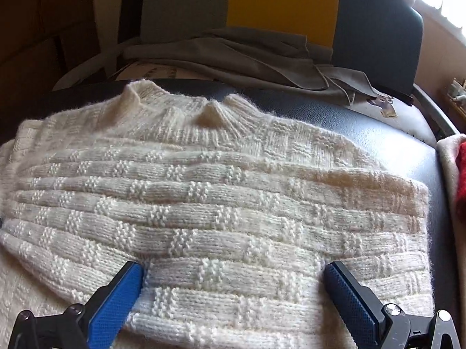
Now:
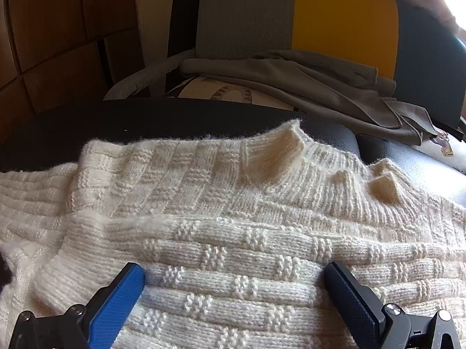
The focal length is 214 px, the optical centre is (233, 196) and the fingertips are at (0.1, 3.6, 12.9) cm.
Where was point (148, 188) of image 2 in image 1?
[49, 143]
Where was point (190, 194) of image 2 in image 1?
[67, 142]
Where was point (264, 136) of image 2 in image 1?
[119, 95]
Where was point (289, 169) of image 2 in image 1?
[126, 114]
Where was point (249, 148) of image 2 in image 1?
[106, 106]
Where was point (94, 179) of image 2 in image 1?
[22, 144]
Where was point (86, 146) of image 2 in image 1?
[21, 125]
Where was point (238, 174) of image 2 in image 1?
[95, 124]
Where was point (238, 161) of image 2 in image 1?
[97, 116]
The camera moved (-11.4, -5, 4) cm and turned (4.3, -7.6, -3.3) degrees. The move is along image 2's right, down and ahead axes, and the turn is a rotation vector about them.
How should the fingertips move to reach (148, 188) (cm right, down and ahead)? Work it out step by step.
Same point in image 1: (49, 143)
Lens distortion: too large to triangulate
Depth ≈ 15.2 cm
Right of the camera ≈ -6.4 cm
Down from the camera ≈ -0.6 cm
Offset = (right, down, depth) − fingertips = (-6.4, -0.6, 15.2) − (0.1, 3.6, 12.9) = (-6.5, -4.2, 2.3) cm
Between the fingers? no
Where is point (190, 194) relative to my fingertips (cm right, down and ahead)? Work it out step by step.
Same point in image 1: (67, 142)
Lens distortion: too large to triangulate
Depth ≈ 14.6 cm
Right of the camera = (x − centre x) × depth / focal length = (190 − 233) × 14.6 / 214 = -2.9 cm
Down from the camera = (y − centre y) × depth / focal length = (194 − 196) × 14.6 / 214 = -0.1 cm
Offset = (right, down, depth) − fingertips = (-2.9, -0.1, 14.6) − (0.1, 3.6, 12.9) = (-3.0, -3.7, 1.7) cm
Between the fingers? no
